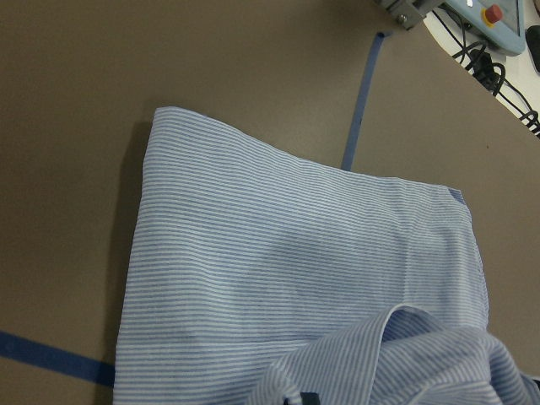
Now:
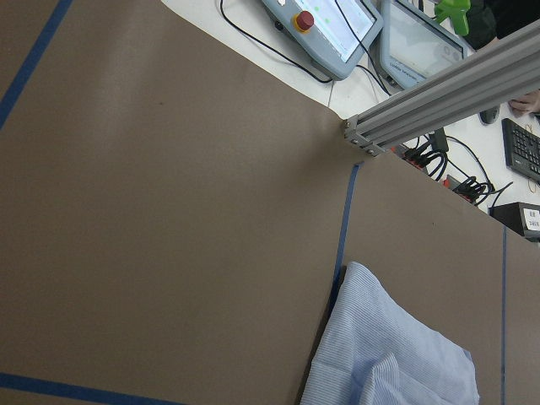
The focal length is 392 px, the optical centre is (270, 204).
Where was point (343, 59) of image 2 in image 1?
out of view
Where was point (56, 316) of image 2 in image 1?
out of view
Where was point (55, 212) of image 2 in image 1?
out of view
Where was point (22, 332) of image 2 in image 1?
out of view
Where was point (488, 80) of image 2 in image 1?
out of view
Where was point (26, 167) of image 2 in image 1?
out of view
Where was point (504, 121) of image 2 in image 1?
out of view
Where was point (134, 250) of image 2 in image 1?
out of view
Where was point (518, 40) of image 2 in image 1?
out of view
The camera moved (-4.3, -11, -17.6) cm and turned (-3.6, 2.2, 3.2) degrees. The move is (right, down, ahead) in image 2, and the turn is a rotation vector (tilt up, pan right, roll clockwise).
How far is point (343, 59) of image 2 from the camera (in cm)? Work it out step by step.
Match in image 1: out of view, so can't triangulate
Depth ≈ 71.1 cm
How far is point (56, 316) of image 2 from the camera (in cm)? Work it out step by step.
Match in image 1: out of view, so can't triangulate
Depth ≈ 32.8 cm
